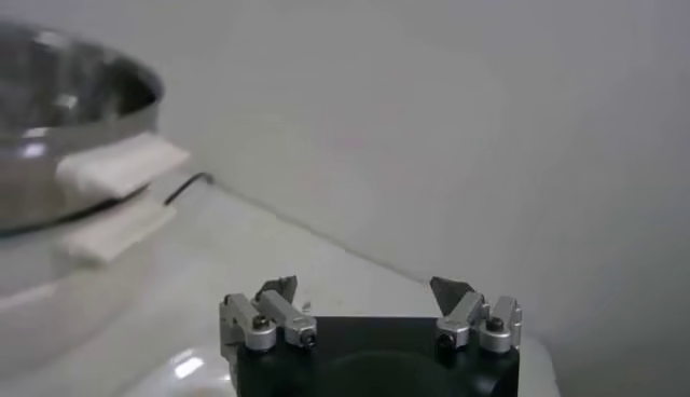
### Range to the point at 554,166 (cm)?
42.0 cm, roughly.

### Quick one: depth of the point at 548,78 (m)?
It's roughly 0.391 m from the lens.

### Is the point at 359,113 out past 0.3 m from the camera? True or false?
True

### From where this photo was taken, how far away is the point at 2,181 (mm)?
I'd estimate 190 mm.

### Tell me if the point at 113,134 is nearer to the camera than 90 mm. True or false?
False

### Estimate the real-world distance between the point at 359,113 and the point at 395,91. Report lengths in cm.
Best guess: 6.0 cm.

